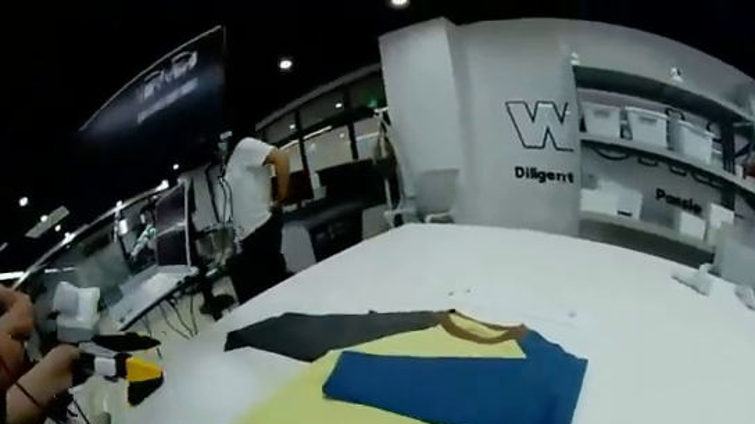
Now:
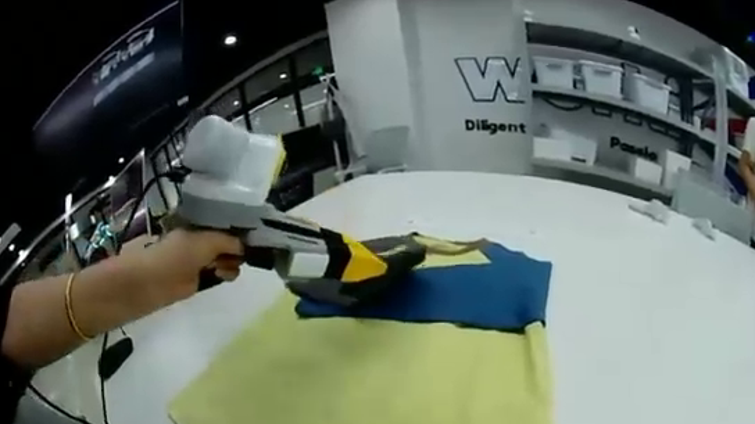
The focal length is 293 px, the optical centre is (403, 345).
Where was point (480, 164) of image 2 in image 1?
[528, 213]
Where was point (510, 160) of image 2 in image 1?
[557, 210]
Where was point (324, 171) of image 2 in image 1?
[374, 208]
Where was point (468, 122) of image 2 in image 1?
[518, 169]
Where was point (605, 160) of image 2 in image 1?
[651, 213]
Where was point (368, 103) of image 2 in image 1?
[420, 143]
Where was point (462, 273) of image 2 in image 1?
[494, 370]
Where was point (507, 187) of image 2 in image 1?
[552, 252]
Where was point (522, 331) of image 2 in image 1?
out of view
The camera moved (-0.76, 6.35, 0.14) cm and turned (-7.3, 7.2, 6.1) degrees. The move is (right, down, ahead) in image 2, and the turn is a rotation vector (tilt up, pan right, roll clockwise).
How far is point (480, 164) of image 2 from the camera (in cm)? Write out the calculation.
Same point in image 1: (528, 213)
Lens distortion: too large to triangulate
Depth ≈ 218.3 cm
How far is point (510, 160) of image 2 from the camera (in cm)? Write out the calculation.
Same point in image 1: (557, 210)
Lens distortion: too large to triangulate
Depth ≈ 205.8 cm
